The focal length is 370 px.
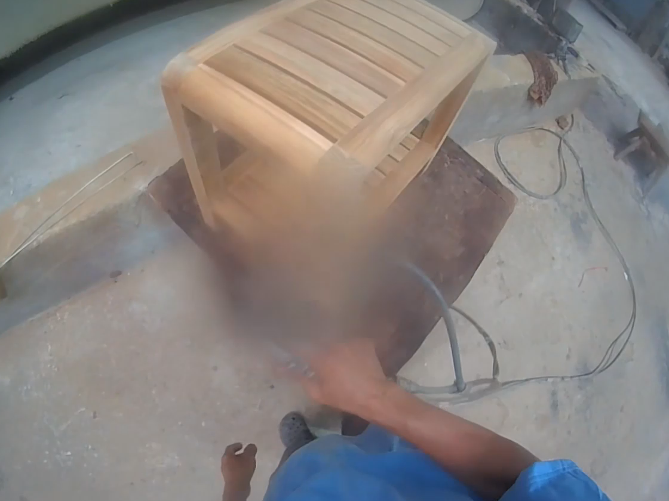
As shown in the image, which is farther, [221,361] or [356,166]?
[221,361]

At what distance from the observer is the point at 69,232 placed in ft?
3.112

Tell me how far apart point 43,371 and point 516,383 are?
2118 mm

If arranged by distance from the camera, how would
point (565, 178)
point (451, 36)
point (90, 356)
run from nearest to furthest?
point (451, 36) < point (90, 356) < point (565, 178)

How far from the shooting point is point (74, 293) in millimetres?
1256

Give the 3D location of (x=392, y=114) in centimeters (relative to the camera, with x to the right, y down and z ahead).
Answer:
(7.1, -16.1, 41.1)

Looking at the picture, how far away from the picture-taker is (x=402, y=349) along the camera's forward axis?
2.461 feet

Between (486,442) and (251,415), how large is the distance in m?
1.082

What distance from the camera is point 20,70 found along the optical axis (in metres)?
1.461

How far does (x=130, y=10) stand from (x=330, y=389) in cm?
252.3

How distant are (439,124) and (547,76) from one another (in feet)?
5.257

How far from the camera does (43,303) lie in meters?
1.170

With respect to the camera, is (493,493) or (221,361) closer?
(493,493)

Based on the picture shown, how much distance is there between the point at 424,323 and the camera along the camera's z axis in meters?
0.771

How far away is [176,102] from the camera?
0.432m

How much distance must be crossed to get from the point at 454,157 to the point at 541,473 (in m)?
0.907

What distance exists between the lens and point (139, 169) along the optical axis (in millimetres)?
999

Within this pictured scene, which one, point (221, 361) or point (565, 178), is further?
point (565, 178)

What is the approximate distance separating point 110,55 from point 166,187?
5.732 ft

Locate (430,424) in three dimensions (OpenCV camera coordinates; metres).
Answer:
(0.112, 0.191, 0.368)

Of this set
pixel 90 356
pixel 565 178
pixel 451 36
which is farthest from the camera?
pixel 565 178

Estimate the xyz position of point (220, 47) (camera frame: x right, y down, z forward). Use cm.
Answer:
(-14.6, -27.8, 42.4)

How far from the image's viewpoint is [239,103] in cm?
38.8
